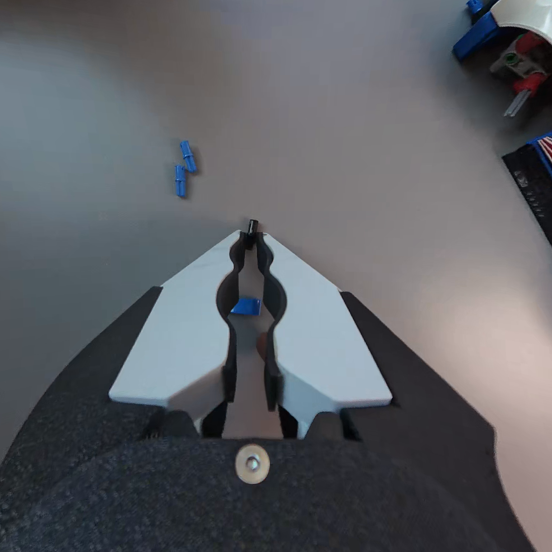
**Less than 4.8in from the camera: is that where pixel <443, 93> is?**
No.

**So how far away from us is pixel <264, 86> in this picture?**
The camera is 5.9in from pixel <264, 86>.

**Say the depth of pixel <183, 264>.**
That's 5.9in.

**distance from camera to pixel <173, 209>?**
Depth: 5.8in.

**Which is farther out, pixel <202, 504> or pixel <125, 53>?**
Pixel <125, 53> is deeper.

**Pixel <443, 93> and pixel <202, 504>: distance?**
Around 8.0in.

